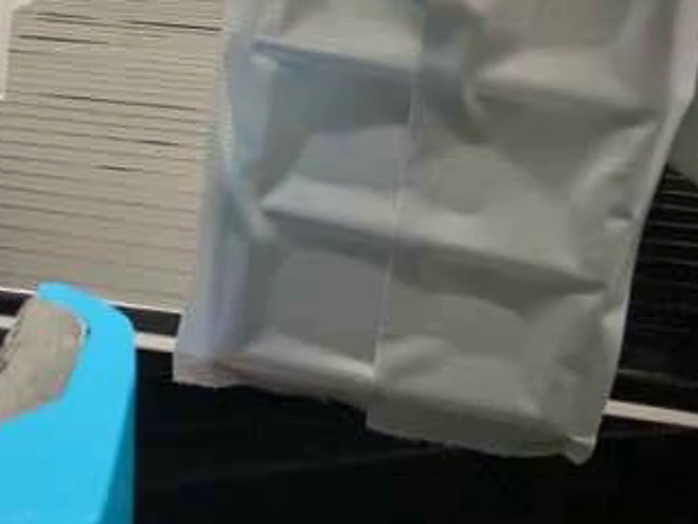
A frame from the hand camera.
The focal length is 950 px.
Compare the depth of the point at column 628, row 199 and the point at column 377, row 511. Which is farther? the point at column 377, row 511
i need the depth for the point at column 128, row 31 21.8 inches
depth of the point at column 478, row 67 7.3 inches
